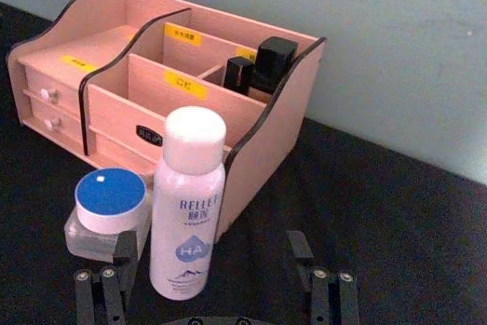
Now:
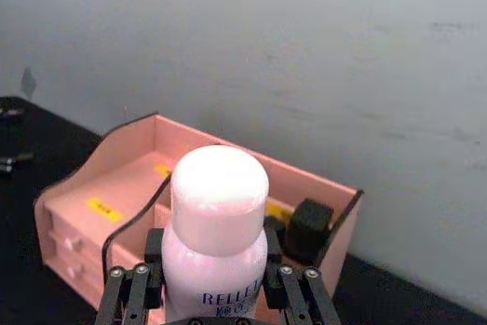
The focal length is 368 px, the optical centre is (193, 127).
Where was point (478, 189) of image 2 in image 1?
[426, 43]
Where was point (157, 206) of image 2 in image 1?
[131, 54]
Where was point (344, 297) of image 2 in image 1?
[304, 147]
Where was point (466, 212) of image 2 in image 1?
[414, 67]
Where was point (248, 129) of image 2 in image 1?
[218, 5]
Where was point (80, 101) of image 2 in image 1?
out of view
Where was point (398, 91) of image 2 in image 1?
out of view
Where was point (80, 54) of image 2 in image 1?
out of view
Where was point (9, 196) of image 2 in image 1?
out of view
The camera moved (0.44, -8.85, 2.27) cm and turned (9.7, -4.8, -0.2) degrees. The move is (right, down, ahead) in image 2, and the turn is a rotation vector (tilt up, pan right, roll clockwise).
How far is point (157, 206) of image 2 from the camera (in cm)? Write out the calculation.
Same point in image 1: (131, 54)
Lens distortion: small
With the camera's turn undone = (131, 54) rotated by (-9.7, 4.8, 0.2) degrees = (163, 118)
Shift in y = 118 − 206 = -88 px
Pixels from centre = 118 − 127 = -9 px
Depth = (focal length × move down − pixels from centre × move ahead) / shift = (368 × (-8.85) − (-9) × 2.27) / (-88) = (-3256.8 − (-20.43)) / (-88) = -3236.37 / (-88) = 36.8 cm
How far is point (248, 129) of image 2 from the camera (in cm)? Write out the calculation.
Same point in image 1: (218, 5)
Lens distortion: small
With the camera's turn undone = (218, 5) rotated by (-9.7, 4.8, 0.2) degrees = (248, 70)
Shift in y = 70 − 129 = -59 px
Pixels from centre = 70 − 127 = -57 px
Depth = (focal length × move down − pixels from centre × move ahead) / shift = (368 × (-8.85) − (-57) × 2.27) / (-59) = (-3256.8 − (-129.39)) / (-59) = -3127.41 / (-59) = 53.0 cm
